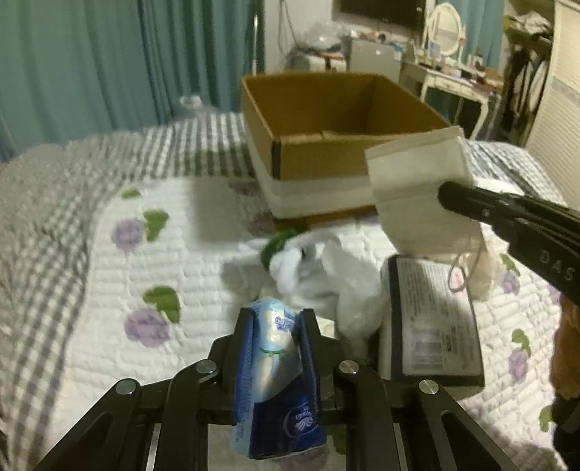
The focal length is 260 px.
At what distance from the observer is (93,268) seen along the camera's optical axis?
23.2cm

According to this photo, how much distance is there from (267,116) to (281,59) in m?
1.807

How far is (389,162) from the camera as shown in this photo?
181mm

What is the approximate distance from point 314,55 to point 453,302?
1767 millimetres

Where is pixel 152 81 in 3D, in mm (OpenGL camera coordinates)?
(-1042, 1223, -1604)

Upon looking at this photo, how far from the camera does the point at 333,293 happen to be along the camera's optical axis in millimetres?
197

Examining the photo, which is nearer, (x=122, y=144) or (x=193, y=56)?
(x=122, y=144)

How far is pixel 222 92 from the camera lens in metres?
1.879

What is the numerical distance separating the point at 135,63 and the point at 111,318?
75.48 inches

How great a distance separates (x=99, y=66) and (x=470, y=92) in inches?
100.77

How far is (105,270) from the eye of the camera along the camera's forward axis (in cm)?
23.4

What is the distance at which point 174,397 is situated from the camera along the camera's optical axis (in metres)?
0.059

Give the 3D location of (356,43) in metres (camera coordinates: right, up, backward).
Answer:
(0.455, 1.263, -1.358)

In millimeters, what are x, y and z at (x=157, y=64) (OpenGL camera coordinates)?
(-985, 1339, -1527)

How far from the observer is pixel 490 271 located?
21.2 cm

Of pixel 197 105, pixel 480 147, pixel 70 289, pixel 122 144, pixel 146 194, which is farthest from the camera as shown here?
pixel 197 105

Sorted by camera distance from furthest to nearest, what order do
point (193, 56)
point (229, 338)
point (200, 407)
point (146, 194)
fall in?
point (193, 56) → point (146, 194) → point (229, 338) → point (200, 407)

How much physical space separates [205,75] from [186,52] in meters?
0.256

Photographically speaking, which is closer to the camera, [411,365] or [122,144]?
[411,365]

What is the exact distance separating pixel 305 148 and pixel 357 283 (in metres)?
0.113

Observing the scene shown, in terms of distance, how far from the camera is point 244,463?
0.135 meters

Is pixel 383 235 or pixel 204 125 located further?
pixel 204 125

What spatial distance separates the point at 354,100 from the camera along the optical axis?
374 mm
